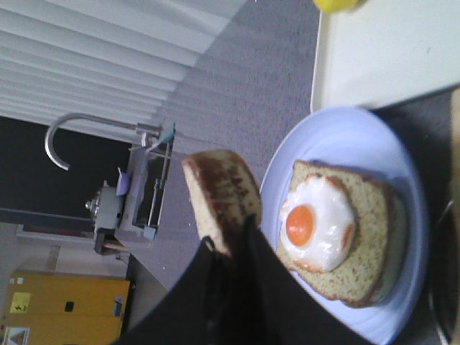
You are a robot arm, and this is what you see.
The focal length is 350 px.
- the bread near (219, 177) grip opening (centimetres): 2.2
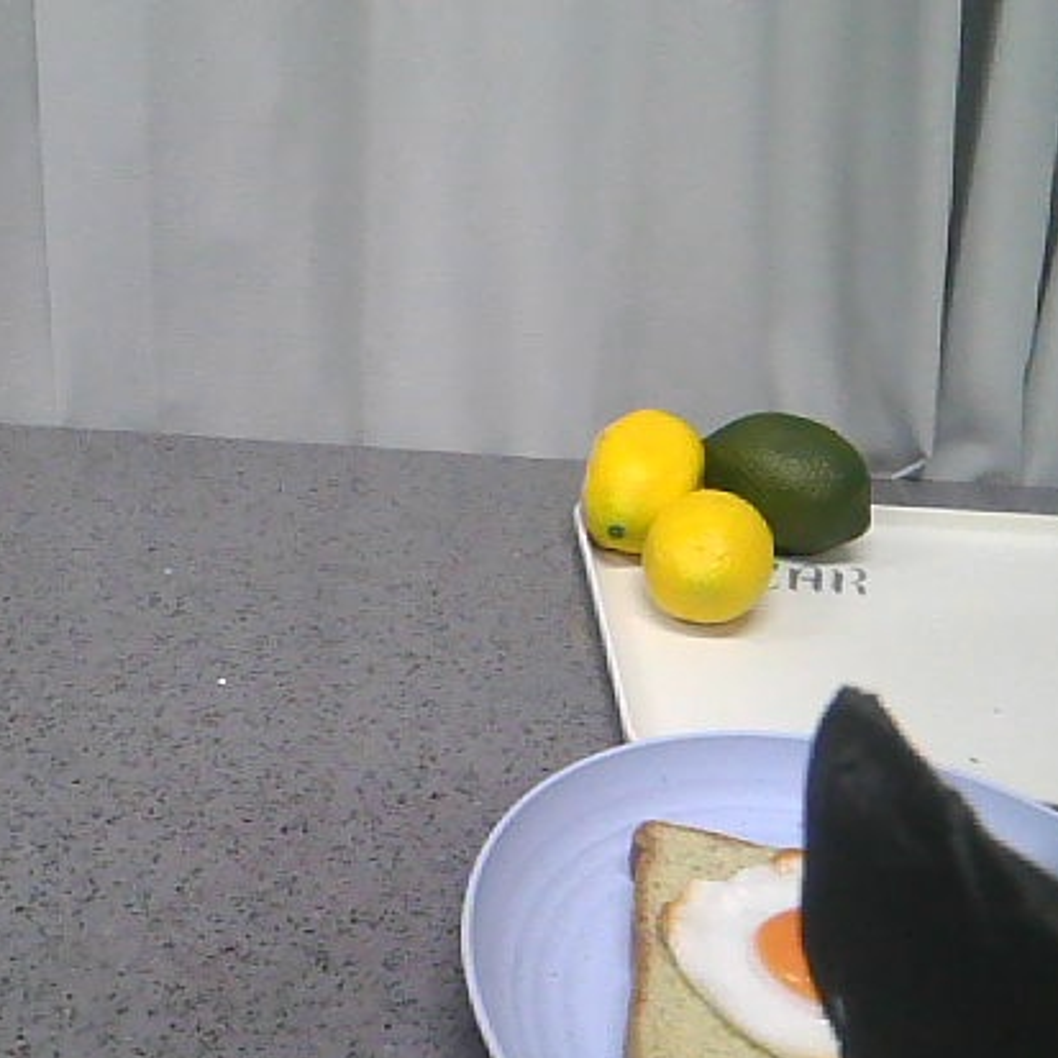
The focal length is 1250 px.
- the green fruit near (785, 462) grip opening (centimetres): 7.8
